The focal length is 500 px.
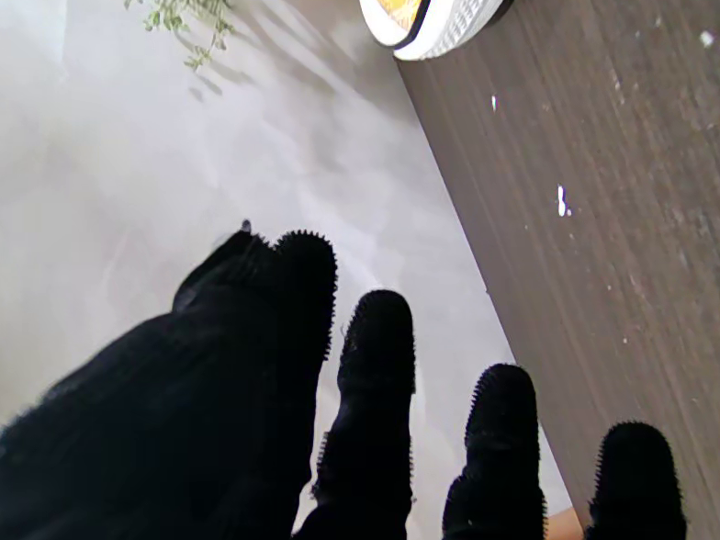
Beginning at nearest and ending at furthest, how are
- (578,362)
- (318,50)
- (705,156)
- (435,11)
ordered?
(705,156) < (435,11) < (578,362) < (318,50)

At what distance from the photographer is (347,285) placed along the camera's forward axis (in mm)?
492

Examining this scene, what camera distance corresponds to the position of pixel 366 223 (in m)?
0.485

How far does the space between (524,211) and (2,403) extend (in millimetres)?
550

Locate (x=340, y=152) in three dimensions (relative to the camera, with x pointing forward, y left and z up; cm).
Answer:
(48.3, 1.9, 11.0)

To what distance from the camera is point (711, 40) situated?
11.2cm

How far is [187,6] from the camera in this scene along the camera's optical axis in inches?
19.14

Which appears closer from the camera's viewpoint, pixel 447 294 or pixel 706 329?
pixel 706 329

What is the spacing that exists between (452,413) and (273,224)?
10.12 inches

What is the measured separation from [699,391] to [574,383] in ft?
0.465

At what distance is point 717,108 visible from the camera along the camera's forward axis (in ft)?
0.383

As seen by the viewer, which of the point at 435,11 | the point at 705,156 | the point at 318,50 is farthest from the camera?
the point at 318,50

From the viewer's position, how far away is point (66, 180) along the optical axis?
1.642 feet

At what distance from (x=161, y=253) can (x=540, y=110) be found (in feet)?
1.319

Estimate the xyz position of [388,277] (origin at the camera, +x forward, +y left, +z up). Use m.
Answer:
(0.488, -0.027, -0.009)

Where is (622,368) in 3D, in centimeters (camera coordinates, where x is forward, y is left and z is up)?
(22.6, -11.8, -4.5)

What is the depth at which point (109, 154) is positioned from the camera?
498 mm

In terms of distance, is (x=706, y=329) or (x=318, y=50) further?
(x=318, y=50)

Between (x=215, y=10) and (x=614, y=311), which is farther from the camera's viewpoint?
(x=215, y=10)

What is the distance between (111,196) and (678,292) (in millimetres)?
494

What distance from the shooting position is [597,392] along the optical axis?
27.2 cm

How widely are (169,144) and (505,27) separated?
0.376 meters

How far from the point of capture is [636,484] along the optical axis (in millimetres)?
104
